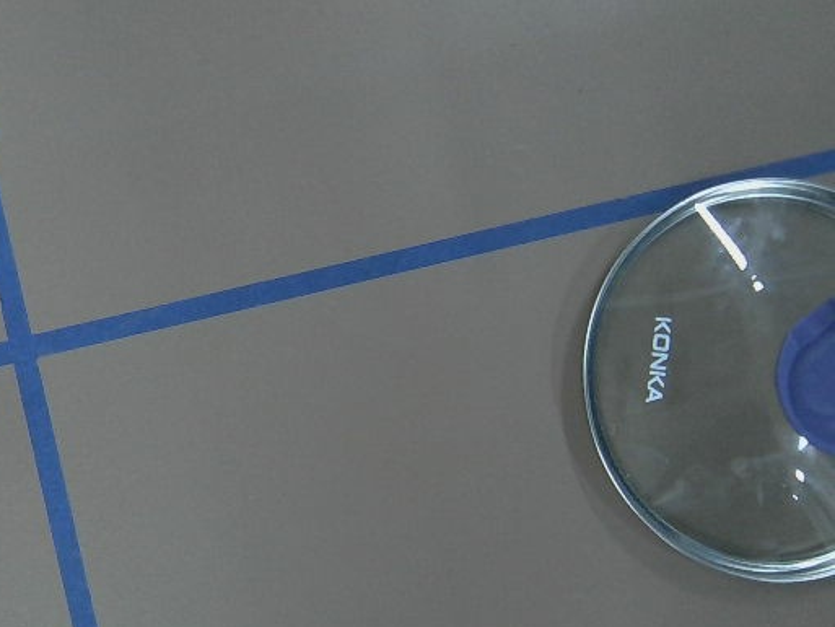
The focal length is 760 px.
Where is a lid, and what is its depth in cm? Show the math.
Position in the image: (710, 341)
Opposite edges: (709, 189), (709, 564)
Apparent size = 564 - 189 = 375 px
True size ~ 16.7 cm
Distance = focal length * true size / apparent size = 760 * 16.7 / 375 = 33.8 cm
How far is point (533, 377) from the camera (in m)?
0.333
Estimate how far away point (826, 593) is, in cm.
33.6
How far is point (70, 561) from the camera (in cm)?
32.4
